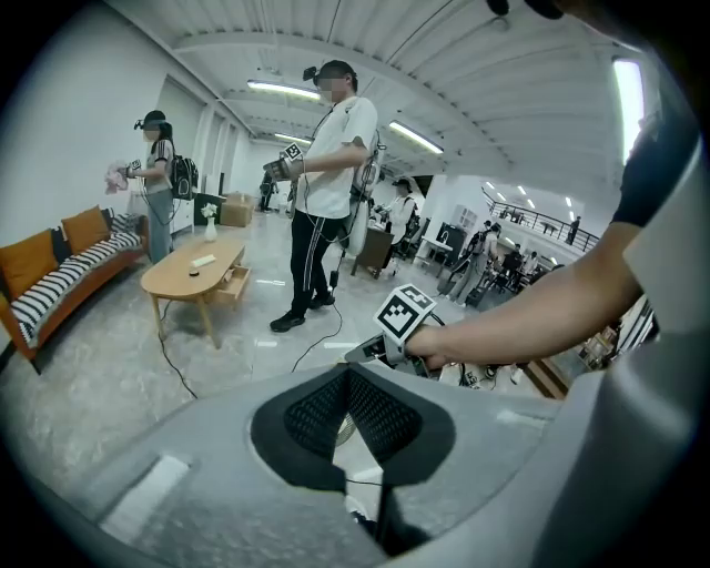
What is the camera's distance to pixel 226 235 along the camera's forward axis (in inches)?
98.35

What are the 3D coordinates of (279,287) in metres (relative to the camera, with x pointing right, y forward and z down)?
(-0.754, 1.699, 0.084)

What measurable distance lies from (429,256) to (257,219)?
4741mm

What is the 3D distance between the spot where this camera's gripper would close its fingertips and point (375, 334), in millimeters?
1467

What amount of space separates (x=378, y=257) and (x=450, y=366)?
163.5cm

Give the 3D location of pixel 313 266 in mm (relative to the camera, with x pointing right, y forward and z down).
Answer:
(-239, 1073, -86)

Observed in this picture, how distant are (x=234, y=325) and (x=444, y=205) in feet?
16.58

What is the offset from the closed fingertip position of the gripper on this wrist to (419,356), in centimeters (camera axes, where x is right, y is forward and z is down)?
(11.0, 14.8, 7.7)

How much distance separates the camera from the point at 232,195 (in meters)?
3.01

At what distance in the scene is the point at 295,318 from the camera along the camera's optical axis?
125.4cm

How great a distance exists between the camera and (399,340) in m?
0.25

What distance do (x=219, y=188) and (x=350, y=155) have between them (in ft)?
16.15

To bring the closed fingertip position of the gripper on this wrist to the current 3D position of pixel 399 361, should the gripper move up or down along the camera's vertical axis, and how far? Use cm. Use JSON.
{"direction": "down", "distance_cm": 8.3}

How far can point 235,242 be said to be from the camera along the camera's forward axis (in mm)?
1310

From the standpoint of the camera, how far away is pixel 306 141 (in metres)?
4.25

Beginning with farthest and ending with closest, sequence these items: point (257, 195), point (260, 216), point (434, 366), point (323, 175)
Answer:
point (257, 195)
point (260, 216)
point (323, 175)
point (434, 366)

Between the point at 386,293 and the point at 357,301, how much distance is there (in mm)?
566

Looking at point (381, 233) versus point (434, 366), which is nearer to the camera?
point (434, 366)

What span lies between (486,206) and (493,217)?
0.63 meters

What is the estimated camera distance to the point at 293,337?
1192 mm

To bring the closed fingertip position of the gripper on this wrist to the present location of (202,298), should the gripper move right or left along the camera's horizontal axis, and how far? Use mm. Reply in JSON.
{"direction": "left", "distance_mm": 816}

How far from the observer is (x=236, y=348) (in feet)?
3.11

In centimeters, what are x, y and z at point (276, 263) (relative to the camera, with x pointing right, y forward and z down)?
(-99.3, 216.3, -22.4)

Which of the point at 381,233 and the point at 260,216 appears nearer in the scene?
the point at 381,233

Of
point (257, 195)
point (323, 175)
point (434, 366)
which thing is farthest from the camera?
point (257, 195)

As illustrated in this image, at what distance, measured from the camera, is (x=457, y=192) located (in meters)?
3.94

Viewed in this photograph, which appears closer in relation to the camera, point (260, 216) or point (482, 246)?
point (482, 246)
